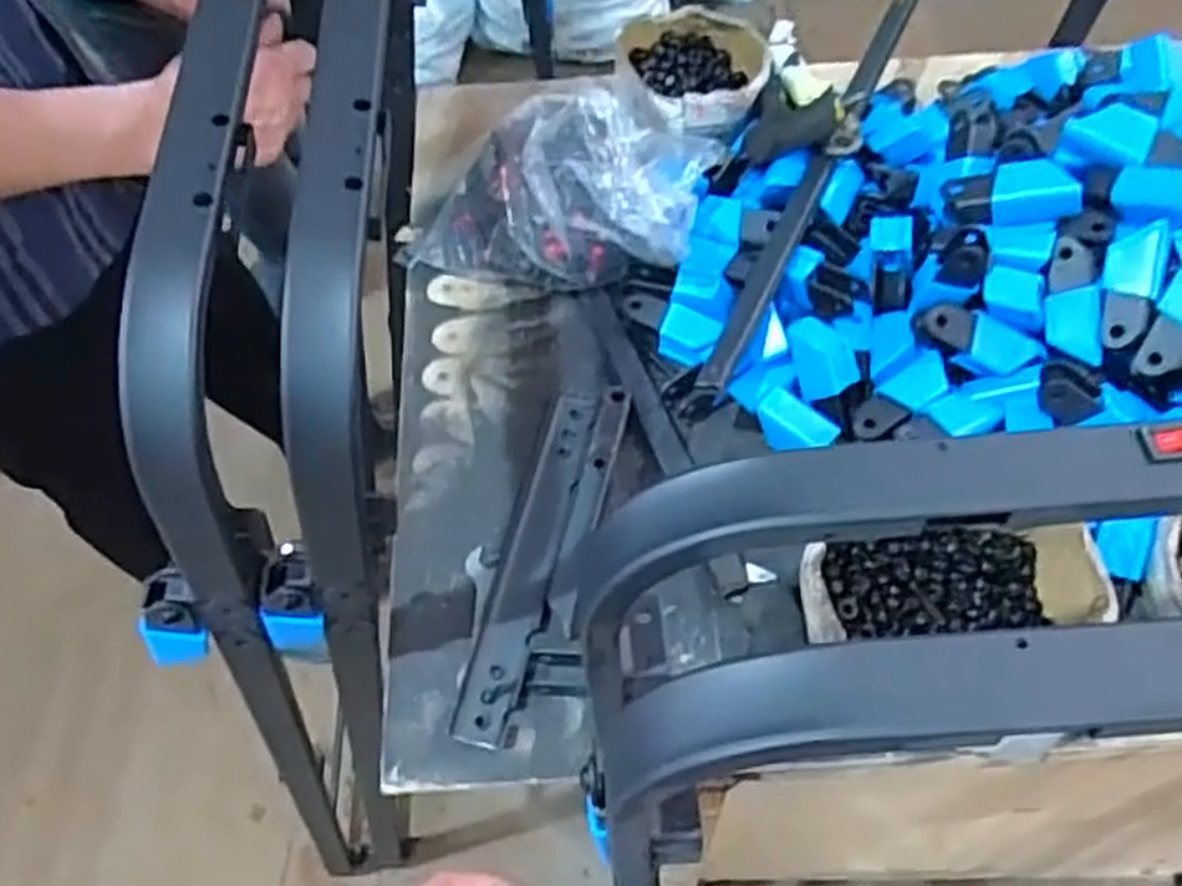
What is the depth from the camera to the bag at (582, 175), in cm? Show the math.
Edges: (407, 251), (688, 249)
Real size across the line of sight ≈ 21.6 cm
Apparent size = √((688 - 407)² + (251 - 249)²) = 281 px
Focal length ≈ 990 px
Depth = focal length · real size / apparent size = 990 · 21.6 / 281 = 76.1 cm
